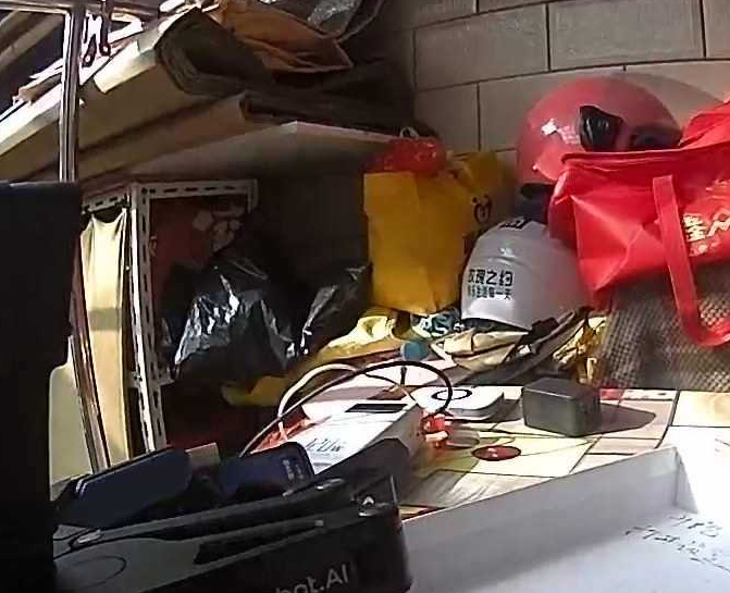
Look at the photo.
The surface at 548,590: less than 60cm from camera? yes
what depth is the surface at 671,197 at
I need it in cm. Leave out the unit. 71.2
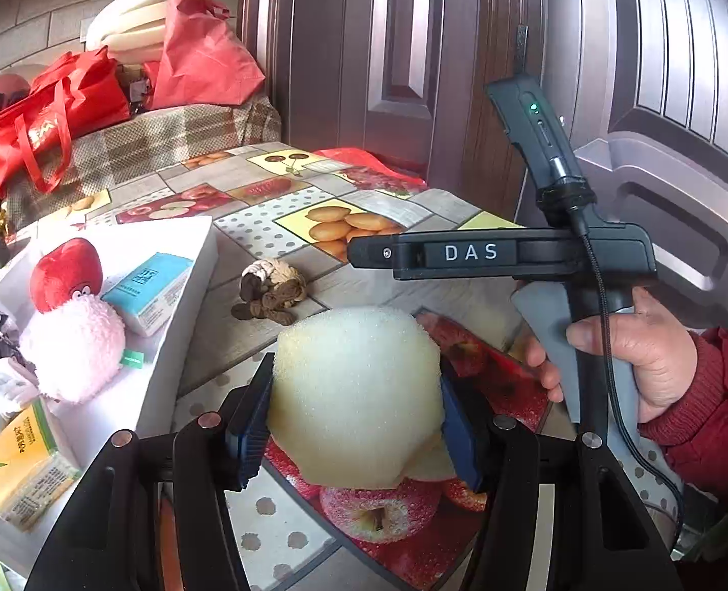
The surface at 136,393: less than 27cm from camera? yes
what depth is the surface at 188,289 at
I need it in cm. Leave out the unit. 18.5
